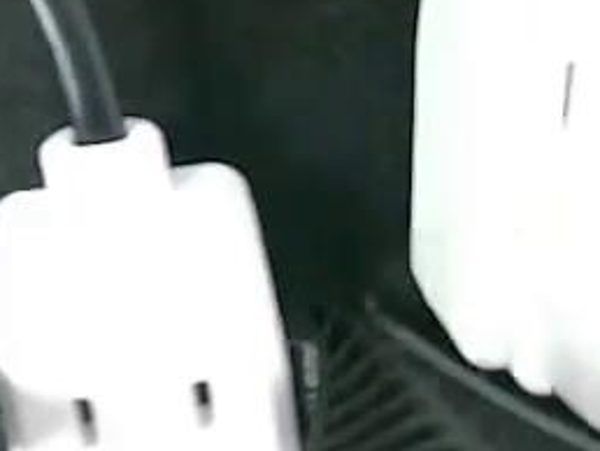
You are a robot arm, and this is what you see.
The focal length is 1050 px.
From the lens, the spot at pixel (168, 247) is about 10.3 cm away.
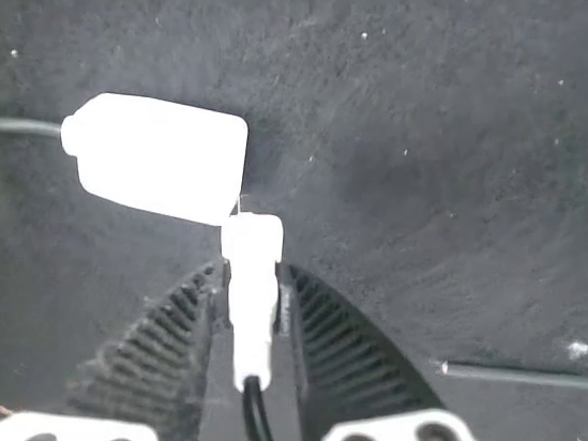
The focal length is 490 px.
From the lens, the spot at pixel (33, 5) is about 13.6 cm away.
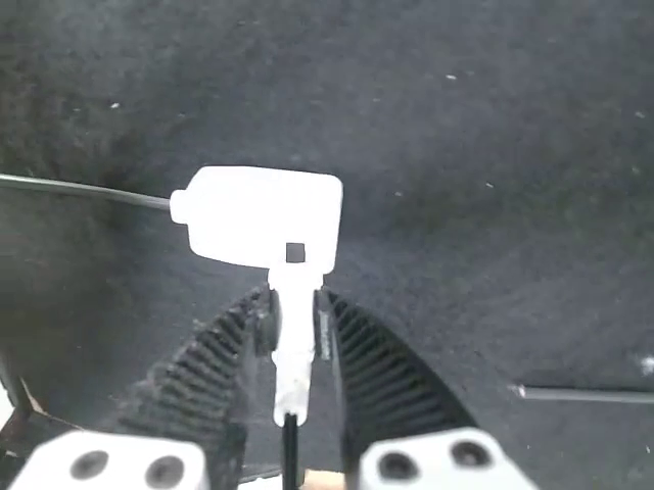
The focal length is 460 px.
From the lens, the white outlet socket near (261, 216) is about 14.6 cm away.
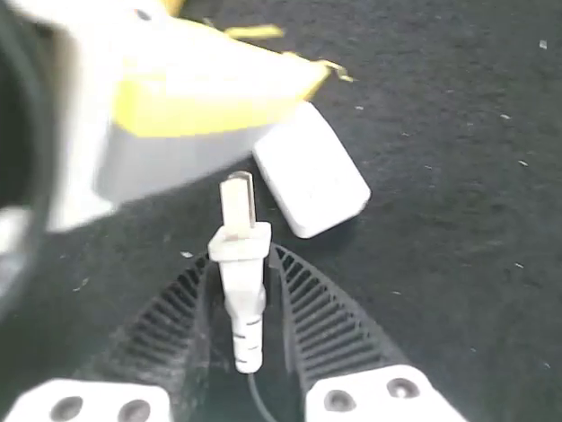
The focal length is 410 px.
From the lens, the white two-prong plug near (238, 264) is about 11.3 cm away.
